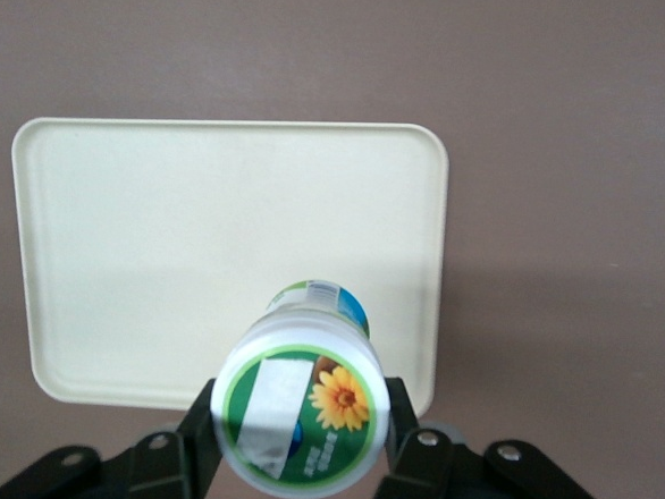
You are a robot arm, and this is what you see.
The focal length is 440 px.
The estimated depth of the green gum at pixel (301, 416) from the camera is 13 cm.
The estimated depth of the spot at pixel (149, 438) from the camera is 11 cm.
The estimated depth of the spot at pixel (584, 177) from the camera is 36 cm.
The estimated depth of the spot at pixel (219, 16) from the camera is 37 cm.
